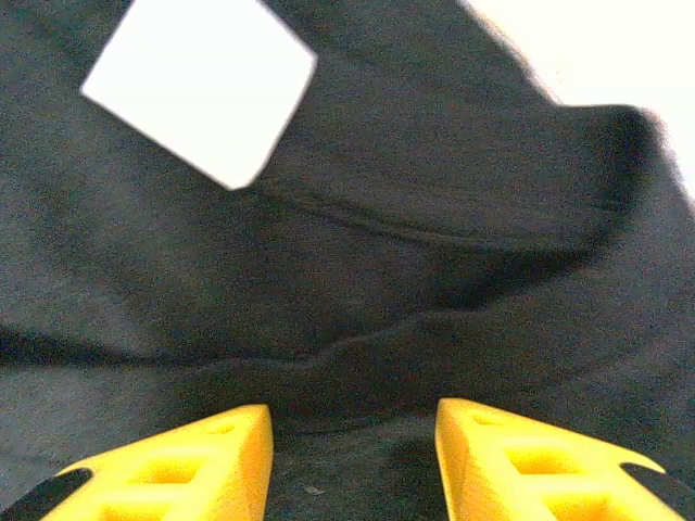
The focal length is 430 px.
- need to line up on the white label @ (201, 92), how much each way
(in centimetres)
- Left 3.4 centimetres, up 6.6 centimetres
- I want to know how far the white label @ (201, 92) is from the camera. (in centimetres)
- Approximately 9.4 centimetres
